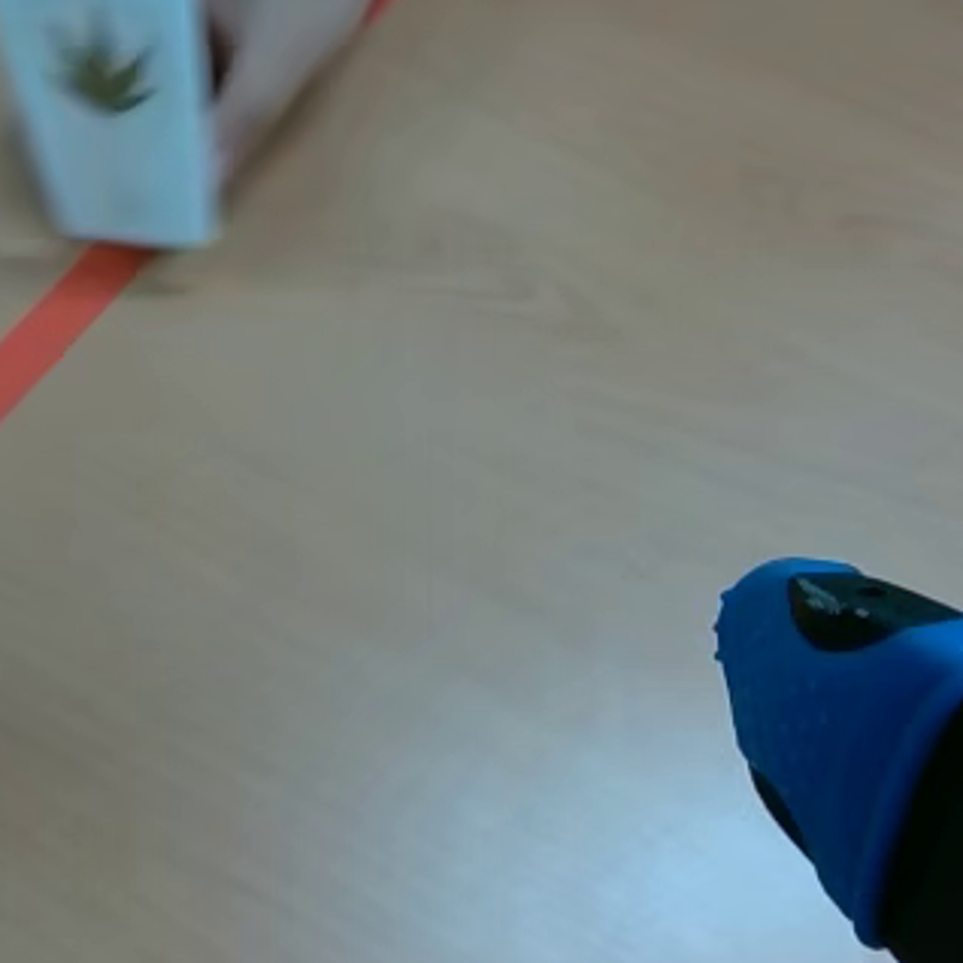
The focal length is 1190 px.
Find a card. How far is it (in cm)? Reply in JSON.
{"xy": [98, 16], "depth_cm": 33.1}
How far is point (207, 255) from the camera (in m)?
0.408
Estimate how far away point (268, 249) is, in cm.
41.1
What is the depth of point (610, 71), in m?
0.474
